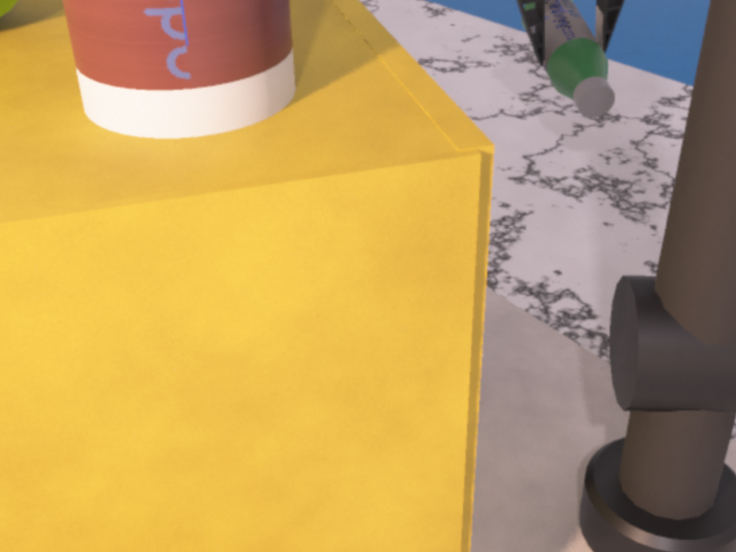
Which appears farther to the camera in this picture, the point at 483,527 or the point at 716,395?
the point at 483,527

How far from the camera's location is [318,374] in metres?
0.288

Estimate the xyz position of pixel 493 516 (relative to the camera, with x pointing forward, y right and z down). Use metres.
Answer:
(0.485, 0.066, 0.126)

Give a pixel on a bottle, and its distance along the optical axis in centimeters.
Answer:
[573, 55], 73.6 centimeters

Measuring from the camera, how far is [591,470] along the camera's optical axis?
465 millimetres

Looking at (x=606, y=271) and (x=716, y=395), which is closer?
(x=716, y=395)

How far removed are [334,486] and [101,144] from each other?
13.7 cm

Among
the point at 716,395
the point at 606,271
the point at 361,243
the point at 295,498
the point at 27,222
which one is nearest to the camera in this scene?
the point at 27,222

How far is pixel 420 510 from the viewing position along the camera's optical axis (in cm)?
33.4

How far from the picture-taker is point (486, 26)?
1156 millimetres

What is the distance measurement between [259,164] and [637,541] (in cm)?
27.9

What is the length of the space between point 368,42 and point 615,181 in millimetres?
506

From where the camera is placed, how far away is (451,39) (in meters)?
1.116

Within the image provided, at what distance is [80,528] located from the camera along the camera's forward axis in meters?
0.295

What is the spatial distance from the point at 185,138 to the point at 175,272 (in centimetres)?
4.5

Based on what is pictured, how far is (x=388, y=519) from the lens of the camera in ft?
1.089

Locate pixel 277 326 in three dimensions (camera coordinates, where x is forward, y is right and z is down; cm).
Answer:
(27.4, -2.7, 1.5)

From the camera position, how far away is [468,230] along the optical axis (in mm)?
274
